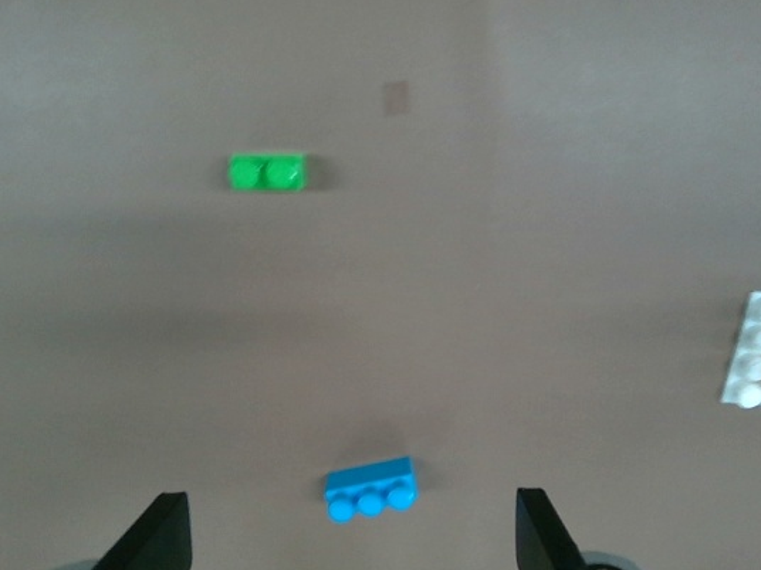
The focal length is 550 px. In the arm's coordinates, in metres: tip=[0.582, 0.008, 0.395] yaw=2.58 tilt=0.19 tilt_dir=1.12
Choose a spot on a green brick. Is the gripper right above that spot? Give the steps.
Green brick: at (267, 170)
Spot straight below the gripper: (371, 246)
Offset right in the image ~ -0.088 m
Offset up in the image ~ 0.078 m
Image right, in the arm's axes = (cos(yaw), sin(yaw)) = (cos(2.58), sin(2.58)) = (-0.846, 0.533)
Image up, in the arm's axes = (-sin(yaw), cos(yaw)) = (-0.533, -0.846)
Move = offset right * image right + offset up * image up = -0.088 * (-0.846, 0.533) + 0.078 * (-0.533, -0.846) = (0.033, -0.113) m
New position = tip + move = (0.582, 0.008) + (0.033, -0.113) = (0.615, -0.105) m
Length of the move = sqrt(0.033**2 + (-0.113)**2) = 0.118 m
Lined up (within 0.02 m)? 0.118 >= 0.02, so no
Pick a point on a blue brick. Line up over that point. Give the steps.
Blue brick: at (371, 488)
Spot straight below the gripper: (371, 246)
Offset right in the image ~ -0.007 m
Offset up in the image ~ -0.250 m
Image right, in the arm's axes = (cos(yaw), sin(yaw)) = (cos(2.58), sin(2.58)) = (-0.846, 0.533)
Image up, in the arm's axes = (-sin(yaw), cos(yaw)) = (-0.533, -0.846)
Move = offset right * image right + offset up * image up = -0.007 * (-0.846, 0.533) + (-0.250) * (-0.533, -0.846) = (0.139, 0.208) m
New position = tip + move = (0.582, 0.008) + (0.139, 0.208) = (0.721, 0.216) m
Length of the move = sqrt(0.139**2 + 0.208**2) = 0.250 m
Lined up to begin with (within 0.02 m)? 0.250 >= 0.02, so no
